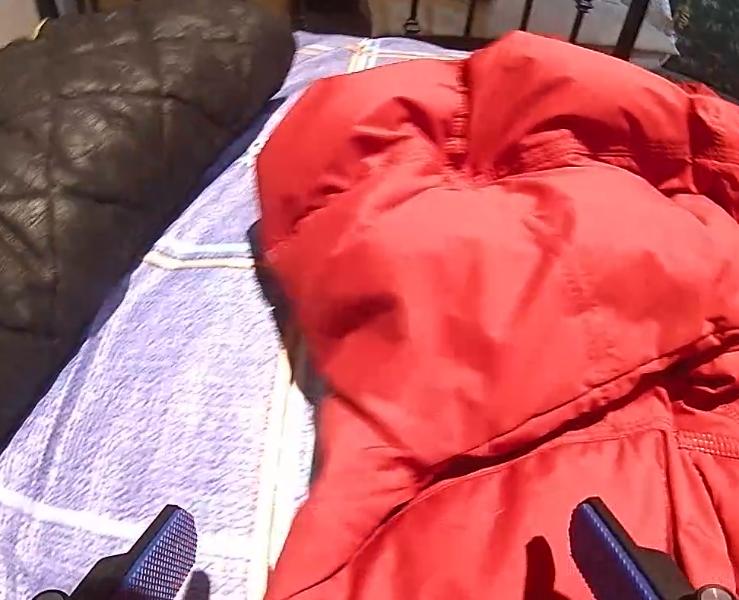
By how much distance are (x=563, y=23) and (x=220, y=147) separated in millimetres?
1444

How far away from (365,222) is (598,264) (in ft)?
0.266

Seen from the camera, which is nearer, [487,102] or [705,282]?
[705,282]

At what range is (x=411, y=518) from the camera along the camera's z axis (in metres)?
0.135

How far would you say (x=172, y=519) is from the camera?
0.307ft

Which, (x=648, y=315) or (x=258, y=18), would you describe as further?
(x=258, y=18)

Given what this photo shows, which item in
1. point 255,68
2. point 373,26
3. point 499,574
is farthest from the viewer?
point 373,26

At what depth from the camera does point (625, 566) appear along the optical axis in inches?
2.83

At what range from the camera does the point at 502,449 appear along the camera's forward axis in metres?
0.137

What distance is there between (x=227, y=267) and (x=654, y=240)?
7.96 inches

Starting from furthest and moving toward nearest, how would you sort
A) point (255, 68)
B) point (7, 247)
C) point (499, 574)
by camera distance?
1. point (255, 68)
2. point (7, 247)
3. point (499, 574)

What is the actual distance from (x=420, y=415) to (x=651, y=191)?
0.137m

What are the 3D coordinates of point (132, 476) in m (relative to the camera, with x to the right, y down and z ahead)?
(-0.101, 0.071, 0.167)

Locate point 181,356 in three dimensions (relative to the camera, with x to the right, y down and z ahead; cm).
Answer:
(-8.8, 2.4, 20.4)

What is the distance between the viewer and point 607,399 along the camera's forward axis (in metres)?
0.140

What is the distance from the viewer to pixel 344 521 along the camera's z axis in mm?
125

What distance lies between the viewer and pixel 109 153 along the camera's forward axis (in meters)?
0.206

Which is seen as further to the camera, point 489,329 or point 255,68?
point 255,68

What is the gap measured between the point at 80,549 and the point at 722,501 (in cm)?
26.6

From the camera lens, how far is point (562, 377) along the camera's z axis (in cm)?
13.7

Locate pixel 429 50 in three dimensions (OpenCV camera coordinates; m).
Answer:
(0.065, -0.286, 0.469)

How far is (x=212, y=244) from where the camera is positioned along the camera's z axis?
0.827ft

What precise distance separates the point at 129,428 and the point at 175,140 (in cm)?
15.6
